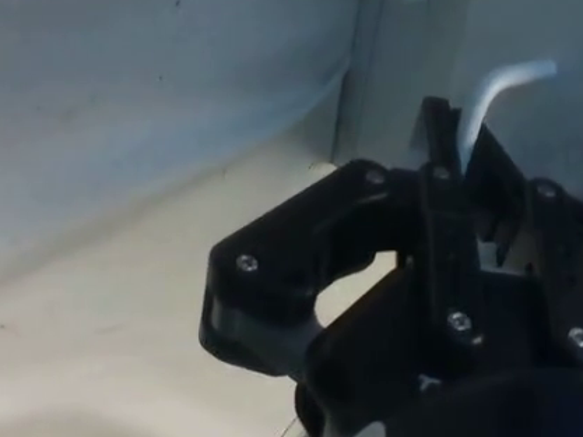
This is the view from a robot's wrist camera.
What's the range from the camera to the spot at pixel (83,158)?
I'd estimate 20 in.
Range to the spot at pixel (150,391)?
Approximately 25 in.
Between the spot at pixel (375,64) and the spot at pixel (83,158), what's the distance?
roughly 8 in
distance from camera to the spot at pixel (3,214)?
Around 19 in.
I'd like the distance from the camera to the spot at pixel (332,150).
Around 24 in.
